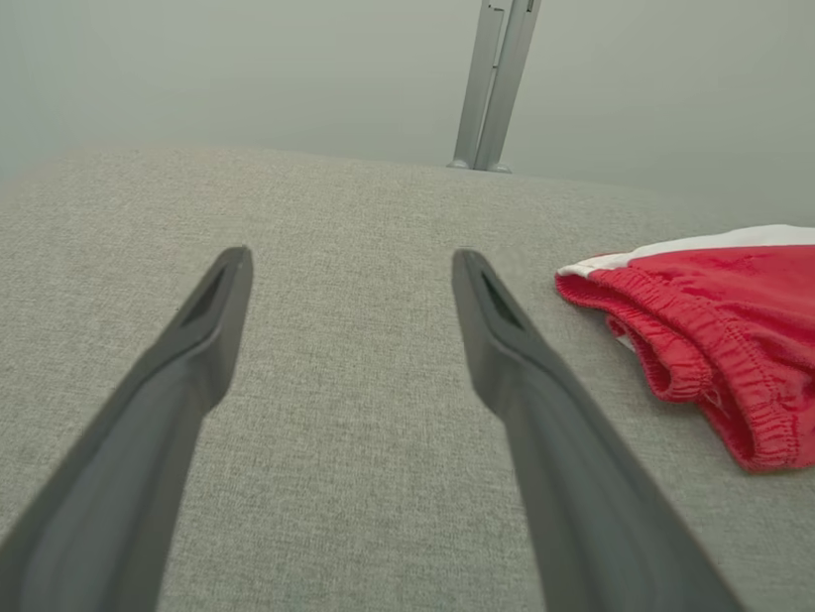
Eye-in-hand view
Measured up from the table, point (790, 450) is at 1.6 centimetres.
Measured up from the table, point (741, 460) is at 0.0 centimetres.
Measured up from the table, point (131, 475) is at 13.8 centimetres.
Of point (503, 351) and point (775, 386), point (775, 386) is lower.
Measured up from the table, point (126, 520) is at 13.7 centimetres.
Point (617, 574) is 13.8 centimetres above the table.
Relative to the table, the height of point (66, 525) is 14.0 centimetres.
